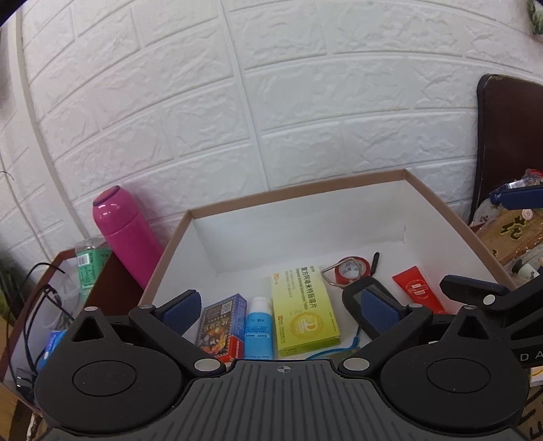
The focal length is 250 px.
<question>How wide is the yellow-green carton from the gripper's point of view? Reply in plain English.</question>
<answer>Approximately 6.5 centimeters.</answer>
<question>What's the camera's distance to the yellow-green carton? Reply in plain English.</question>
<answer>25.6 centimeters, roughly.</answer>
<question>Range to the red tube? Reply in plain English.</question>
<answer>Somewhere near 28.2 centimeters.</answer>
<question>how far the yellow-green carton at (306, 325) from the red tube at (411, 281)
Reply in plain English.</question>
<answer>The distance is about 14.3 centimeters.</answer>
